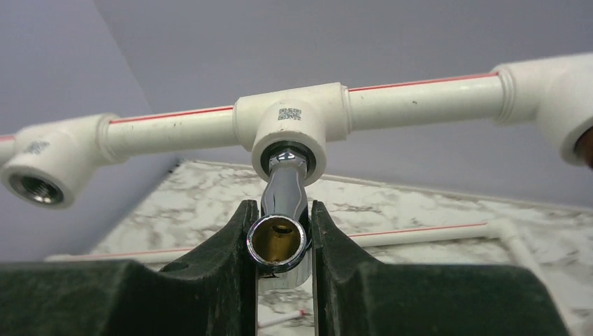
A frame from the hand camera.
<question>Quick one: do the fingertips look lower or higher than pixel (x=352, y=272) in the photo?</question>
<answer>higher</answer>
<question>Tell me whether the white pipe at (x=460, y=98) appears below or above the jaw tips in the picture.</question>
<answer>above</answer>
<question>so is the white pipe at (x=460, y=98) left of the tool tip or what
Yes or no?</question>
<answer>no</answer>
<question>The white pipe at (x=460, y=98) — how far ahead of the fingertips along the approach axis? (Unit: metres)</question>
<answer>roughly 0.052 meters</answer>
